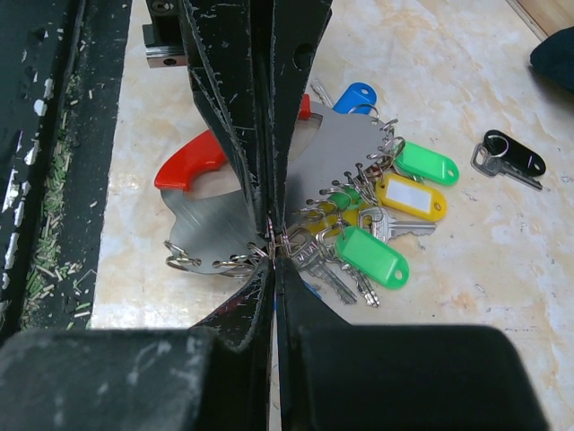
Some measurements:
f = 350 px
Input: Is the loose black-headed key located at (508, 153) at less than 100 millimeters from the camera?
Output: Nope
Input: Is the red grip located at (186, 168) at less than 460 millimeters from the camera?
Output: Yep
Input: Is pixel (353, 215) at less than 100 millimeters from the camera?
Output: Nope
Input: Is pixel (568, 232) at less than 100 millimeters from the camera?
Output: Nope
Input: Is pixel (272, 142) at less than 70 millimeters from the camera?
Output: Nope
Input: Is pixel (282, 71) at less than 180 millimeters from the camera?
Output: Yep
